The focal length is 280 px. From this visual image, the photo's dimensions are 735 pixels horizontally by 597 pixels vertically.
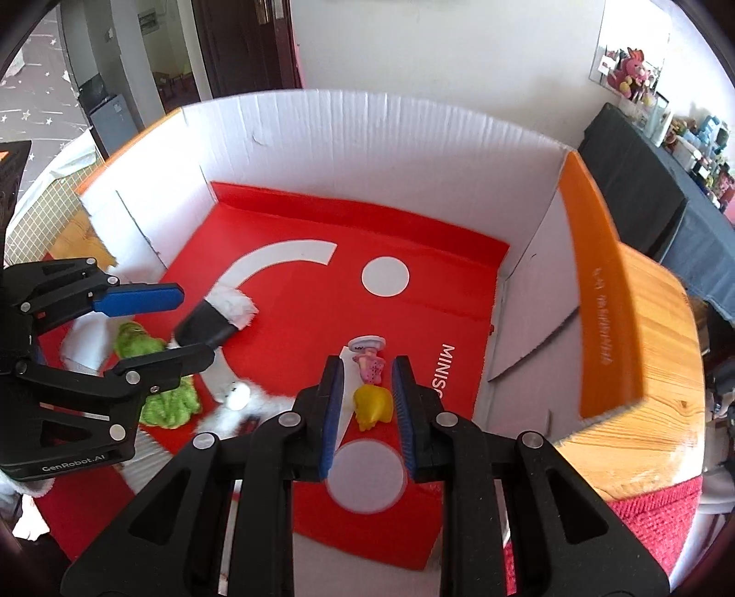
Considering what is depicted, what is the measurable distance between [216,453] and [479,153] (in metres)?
0.202

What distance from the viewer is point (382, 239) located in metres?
0.251

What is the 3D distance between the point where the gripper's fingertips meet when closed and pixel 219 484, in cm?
8.6

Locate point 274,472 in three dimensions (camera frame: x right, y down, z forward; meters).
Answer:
(-0.021, 0.039, 0.052)

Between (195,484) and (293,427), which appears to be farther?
(293,427)

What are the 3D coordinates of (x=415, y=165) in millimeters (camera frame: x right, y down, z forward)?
(34, -94, 182)

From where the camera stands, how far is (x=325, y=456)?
6.4 cm

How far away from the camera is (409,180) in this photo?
0.195 meters

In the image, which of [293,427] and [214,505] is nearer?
[214,505]

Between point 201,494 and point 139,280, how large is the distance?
267mm

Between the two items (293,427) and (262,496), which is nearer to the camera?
(262,496)

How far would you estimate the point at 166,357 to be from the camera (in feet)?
0.379

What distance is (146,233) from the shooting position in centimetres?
21.1

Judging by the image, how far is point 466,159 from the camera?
6.51 inches

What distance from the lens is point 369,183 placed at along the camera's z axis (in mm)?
207

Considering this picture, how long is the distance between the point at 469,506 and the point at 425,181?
19.7 centimetres

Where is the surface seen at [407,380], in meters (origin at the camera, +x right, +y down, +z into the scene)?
(0.014, 0.030, 0.099)

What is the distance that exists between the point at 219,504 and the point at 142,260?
26.9 cm

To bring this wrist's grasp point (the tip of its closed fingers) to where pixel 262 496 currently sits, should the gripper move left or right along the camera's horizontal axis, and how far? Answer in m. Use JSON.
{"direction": "left", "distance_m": 0.023}

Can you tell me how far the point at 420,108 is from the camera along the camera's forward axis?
144mm

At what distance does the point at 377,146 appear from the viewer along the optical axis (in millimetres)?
174

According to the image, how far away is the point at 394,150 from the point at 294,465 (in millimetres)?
188

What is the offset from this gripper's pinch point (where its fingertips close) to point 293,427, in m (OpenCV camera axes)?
(-0.021, -0.002, -0.061)

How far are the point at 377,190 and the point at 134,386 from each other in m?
0.207
